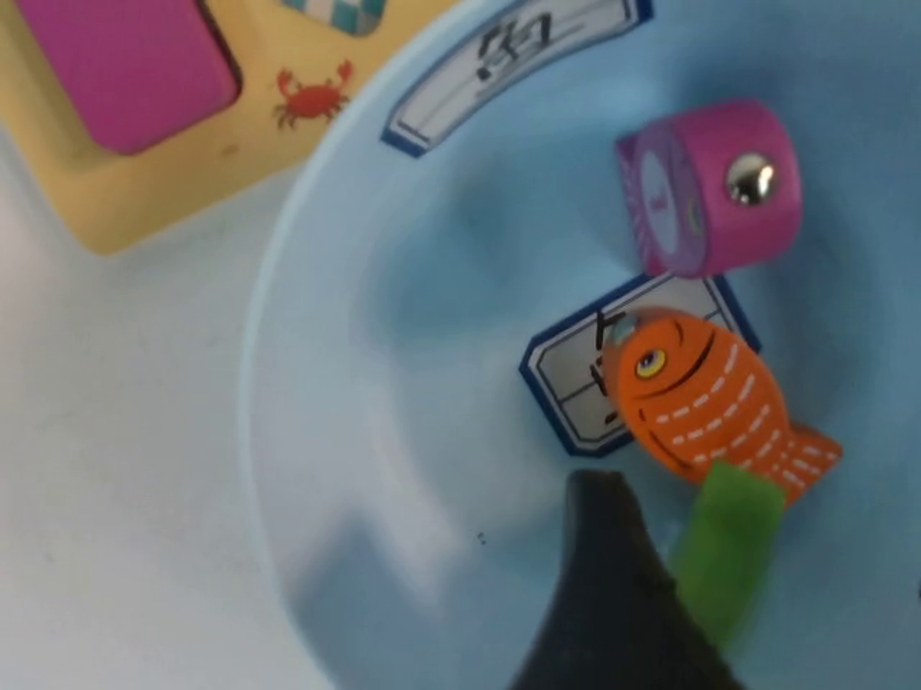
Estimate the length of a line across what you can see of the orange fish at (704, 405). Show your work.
Actual size ≈ 4.3 cm
Edges: (623, 316), (792, 501)
Apparent size = sqrt((792 - 623)^2 + (501 - 316)^2) = 251 px
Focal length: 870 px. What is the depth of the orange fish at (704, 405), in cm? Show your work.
Distance from the camera = focal length * actual size / apparent size = 870 * 4.3 / 251 = 14.9 cm
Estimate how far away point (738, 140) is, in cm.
12.4
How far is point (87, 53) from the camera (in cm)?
14.6
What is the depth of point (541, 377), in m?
0.166
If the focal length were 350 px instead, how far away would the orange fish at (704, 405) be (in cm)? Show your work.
Distance from the camera = focal length * actual size / apparent size = 350 * 4.3 / 251 = 6.0 cm
